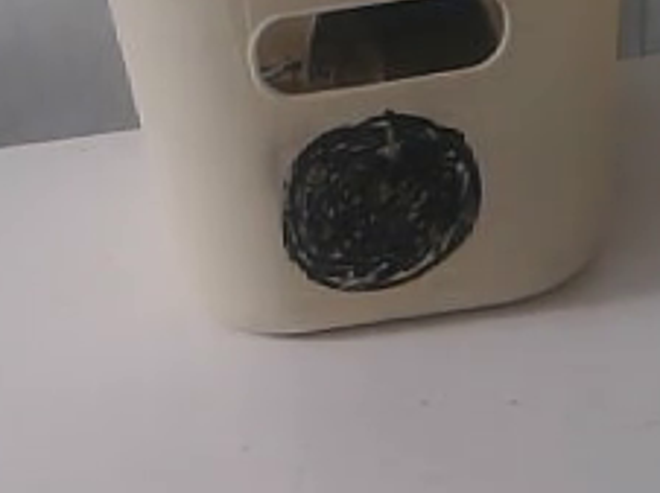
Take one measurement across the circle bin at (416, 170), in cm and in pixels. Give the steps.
Real size ≈ 15.8 cm
Opposite edges: (132, 80), (614, 80)
Apparent size = 614 - 132 = 482 px
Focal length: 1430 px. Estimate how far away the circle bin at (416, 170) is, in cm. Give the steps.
Distance = focal length × real size / apparent size = 1430 × 15.8 / 482 = 46.9 cm
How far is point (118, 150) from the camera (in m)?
0.692
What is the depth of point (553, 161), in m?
0.474
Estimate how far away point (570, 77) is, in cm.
45.7
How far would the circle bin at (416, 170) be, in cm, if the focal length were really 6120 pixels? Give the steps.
Distance = focal length × real size / apparent size = 6120 × 15.8 / 482 = 200.6 cm
